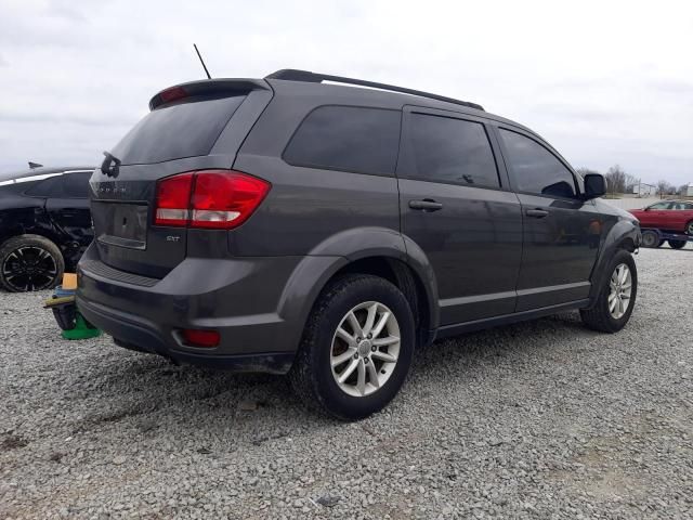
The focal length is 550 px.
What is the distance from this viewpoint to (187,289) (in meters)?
2.41

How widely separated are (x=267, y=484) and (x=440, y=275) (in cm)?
159

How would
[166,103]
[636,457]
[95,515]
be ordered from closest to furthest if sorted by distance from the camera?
[95,515] → [636,457] → [166,103]

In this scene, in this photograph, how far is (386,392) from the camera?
3.03 m

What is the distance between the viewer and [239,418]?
2947 mm

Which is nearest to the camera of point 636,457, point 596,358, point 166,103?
point 636,457

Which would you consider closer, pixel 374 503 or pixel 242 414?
pixel 374 503

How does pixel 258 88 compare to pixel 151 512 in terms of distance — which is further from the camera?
pixel 258 88

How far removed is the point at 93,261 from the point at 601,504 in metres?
2.83

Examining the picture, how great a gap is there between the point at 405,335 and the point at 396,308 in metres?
0.18

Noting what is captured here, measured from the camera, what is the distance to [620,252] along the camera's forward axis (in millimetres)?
5035

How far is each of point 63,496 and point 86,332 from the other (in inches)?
96.0

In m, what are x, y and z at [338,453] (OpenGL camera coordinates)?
(-0.04, -0.92, -2.60)

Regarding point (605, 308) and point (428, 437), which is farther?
point (605, 308)

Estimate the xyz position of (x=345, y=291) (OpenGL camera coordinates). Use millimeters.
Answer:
(-3, -162, -2770)

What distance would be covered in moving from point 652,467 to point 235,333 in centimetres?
203

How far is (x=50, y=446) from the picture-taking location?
2598 mm

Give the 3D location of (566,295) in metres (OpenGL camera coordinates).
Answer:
(1.77, -0.28, -4.39)

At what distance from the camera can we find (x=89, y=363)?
3.78 m

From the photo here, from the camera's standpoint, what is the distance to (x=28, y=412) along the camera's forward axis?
2.97 m

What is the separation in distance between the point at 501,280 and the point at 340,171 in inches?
60.4

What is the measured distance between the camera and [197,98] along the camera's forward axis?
2.94 metres

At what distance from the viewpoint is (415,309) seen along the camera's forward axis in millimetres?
3242
